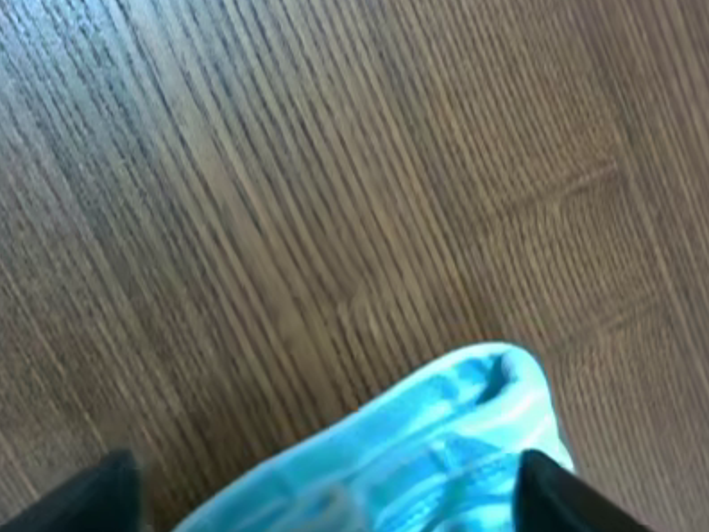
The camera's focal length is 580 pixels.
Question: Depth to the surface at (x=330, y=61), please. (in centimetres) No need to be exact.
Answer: ~12 cm.

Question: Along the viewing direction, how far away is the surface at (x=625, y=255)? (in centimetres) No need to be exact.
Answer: ~15 cm.

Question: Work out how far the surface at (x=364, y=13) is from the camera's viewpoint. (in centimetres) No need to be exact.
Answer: ~12 cm.

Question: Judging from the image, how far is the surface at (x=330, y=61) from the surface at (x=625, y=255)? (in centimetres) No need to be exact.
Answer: ~9 cm.

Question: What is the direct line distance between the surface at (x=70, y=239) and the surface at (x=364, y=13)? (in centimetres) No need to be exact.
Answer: ~8 cm.

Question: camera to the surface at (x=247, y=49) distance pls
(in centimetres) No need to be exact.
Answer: ~12 cm.

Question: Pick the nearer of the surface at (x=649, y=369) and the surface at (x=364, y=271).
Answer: The surface at (x=364, y=271).

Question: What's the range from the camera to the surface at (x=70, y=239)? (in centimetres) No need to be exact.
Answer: ~11 cm.

